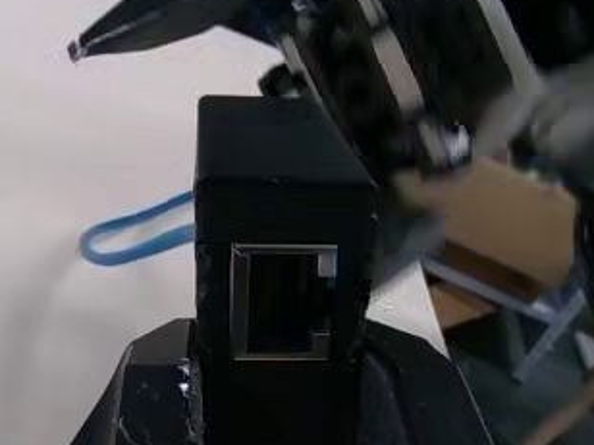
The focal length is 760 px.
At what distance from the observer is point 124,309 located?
30.4cm

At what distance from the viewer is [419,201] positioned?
0.19m

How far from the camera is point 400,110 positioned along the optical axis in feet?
0.60

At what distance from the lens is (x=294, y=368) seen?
0.09 m

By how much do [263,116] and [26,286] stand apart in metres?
0.21

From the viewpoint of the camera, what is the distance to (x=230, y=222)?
8.6cm

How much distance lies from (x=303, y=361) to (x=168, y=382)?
0.058 ft

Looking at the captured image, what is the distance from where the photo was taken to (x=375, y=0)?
177 millimetres

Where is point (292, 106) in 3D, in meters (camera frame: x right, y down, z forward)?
(-0.001, -0.017, 0.115)

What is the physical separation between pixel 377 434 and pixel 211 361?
0.066ft

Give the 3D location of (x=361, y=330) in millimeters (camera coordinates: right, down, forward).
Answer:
(7, 13, 89)

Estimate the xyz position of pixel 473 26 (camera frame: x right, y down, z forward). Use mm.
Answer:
(38, -43, 177)

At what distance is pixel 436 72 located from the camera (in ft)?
0.60

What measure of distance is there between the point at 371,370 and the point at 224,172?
0.03 meters

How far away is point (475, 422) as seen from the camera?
7.3 cm

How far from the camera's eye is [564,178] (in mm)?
262
